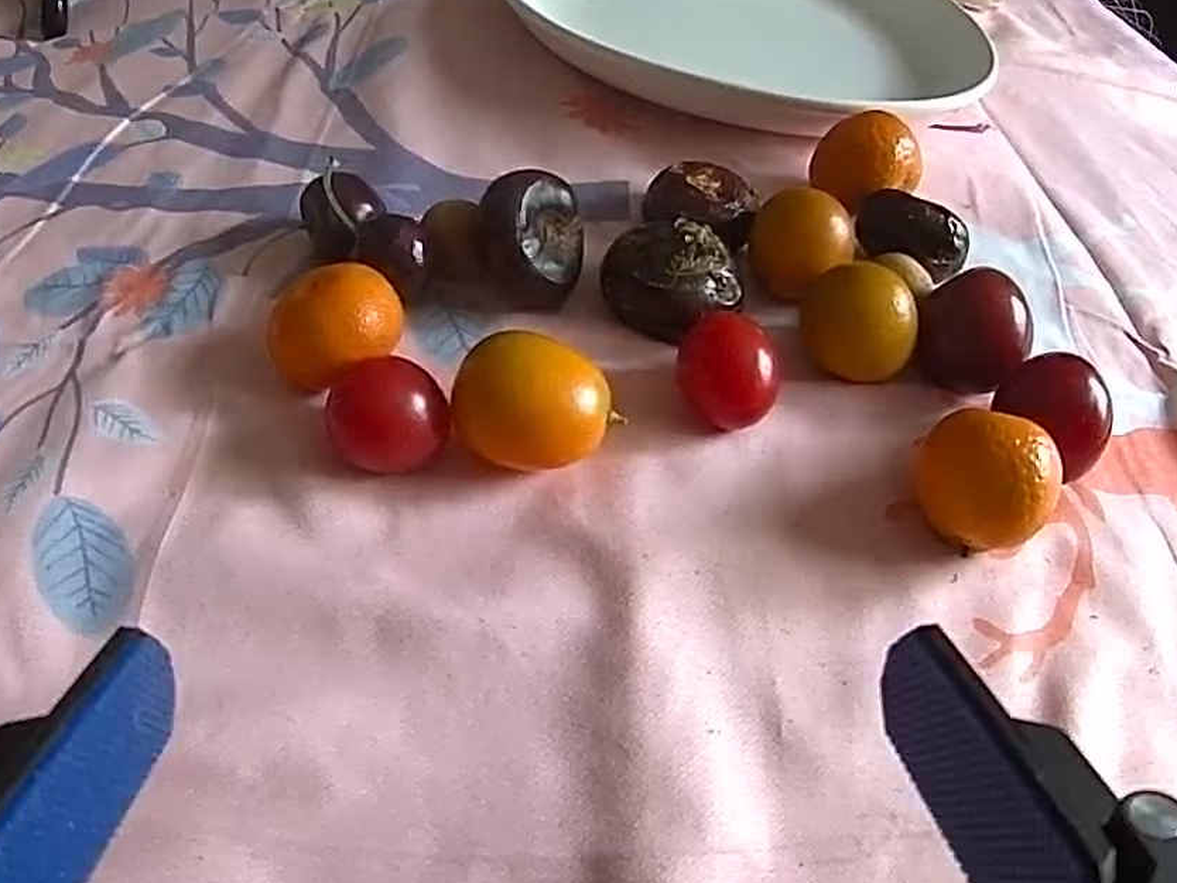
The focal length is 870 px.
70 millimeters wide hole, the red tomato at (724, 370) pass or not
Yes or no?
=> yes
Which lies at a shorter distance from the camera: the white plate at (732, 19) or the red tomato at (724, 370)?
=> the red tomato
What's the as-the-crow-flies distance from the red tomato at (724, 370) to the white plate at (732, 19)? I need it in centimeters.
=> approx. 28.1 centimeters
